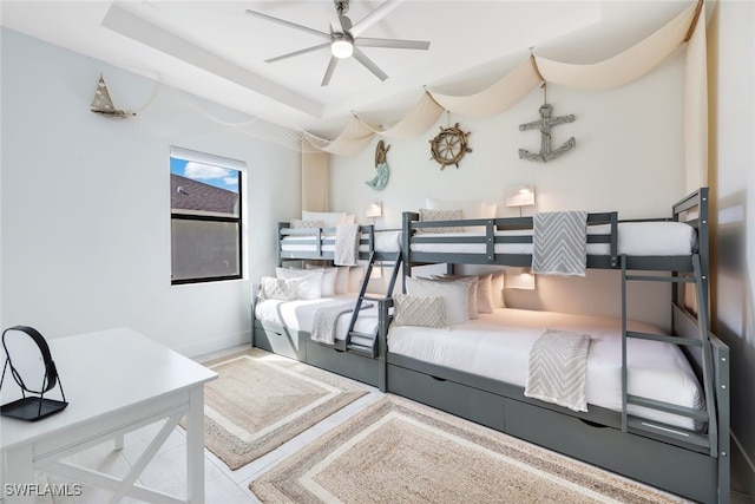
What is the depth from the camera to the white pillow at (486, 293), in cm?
302.3
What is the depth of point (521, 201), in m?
3.166
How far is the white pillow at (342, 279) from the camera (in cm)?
422.3
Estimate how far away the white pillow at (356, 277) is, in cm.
441.4
